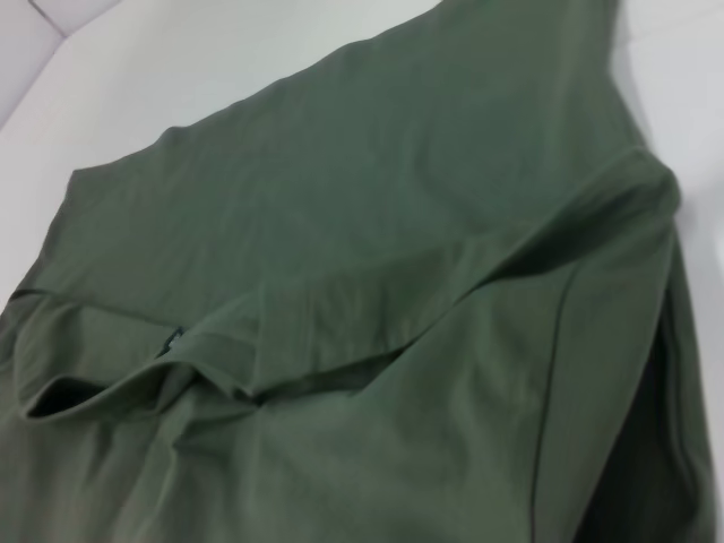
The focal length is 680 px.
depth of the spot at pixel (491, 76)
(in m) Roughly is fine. It's roughly 0.40 m from the lens.
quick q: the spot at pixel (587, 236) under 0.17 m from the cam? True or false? False
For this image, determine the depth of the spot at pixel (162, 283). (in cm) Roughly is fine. Somewhere near 47 cm.
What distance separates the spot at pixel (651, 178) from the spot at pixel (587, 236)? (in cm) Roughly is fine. Somewhere around 4 cm.
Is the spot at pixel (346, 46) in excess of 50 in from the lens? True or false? False
